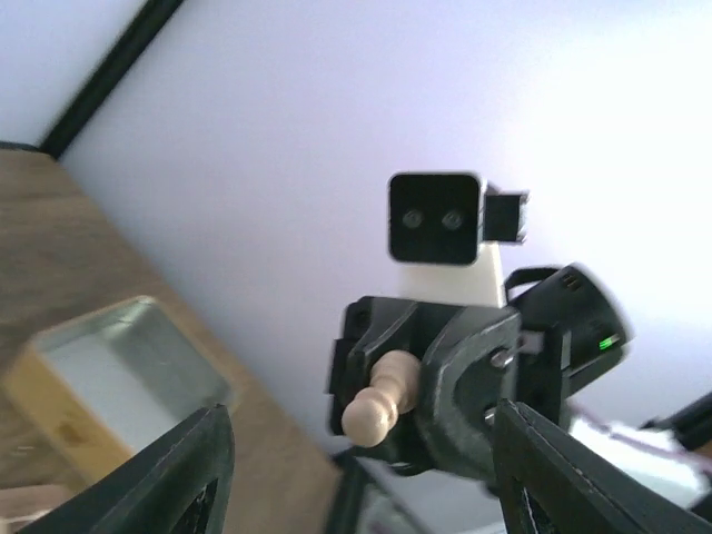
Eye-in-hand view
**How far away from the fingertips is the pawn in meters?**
0.007 meters

